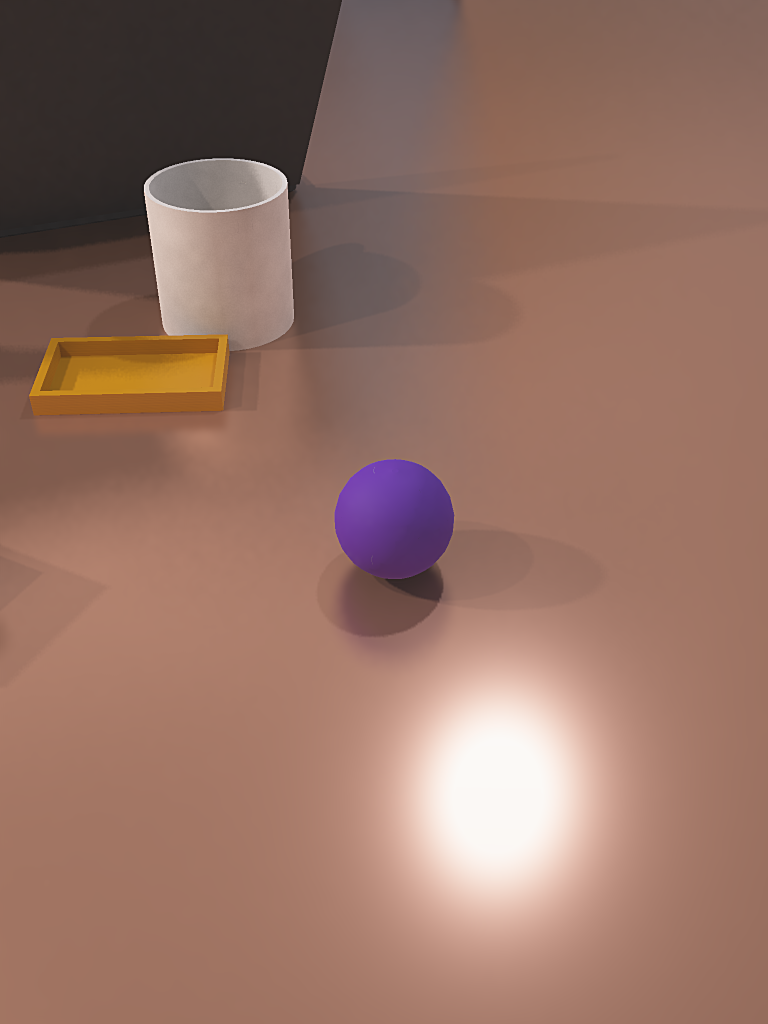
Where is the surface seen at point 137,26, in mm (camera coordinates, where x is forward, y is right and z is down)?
(653, -157, -308)

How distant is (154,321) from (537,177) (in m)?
0.394

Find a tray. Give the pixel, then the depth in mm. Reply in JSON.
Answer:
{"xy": [132, 375], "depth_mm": 634}

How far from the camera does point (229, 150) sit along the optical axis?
2.611 feet

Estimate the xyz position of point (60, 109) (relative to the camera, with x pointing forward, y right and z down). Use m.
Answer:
(0.695, -0.219, -0.272)

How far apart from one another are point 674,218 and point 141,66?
1.410 feet

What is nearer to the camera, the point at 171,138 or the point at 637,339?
the point at 637,339

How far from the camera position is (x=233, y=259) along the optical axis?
0.626 m

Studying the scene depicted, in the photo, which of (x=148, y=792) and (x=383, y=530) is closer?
(x=148, y=792)

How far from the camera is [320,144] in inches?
37.88

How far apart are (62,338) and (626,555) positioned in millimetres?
374

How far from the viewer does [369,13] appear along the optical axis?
1345mm

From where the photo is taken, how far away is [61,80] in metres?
0.672

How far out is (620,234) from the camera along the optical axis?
31.93 inches

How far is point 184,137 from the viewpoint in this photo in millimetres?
764

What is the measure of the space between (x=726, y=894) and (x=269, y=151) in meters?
0.650

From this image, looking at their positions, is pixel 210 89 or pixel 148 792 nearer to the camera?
pixel 148 792

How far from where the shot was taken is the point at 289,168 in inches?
33.18
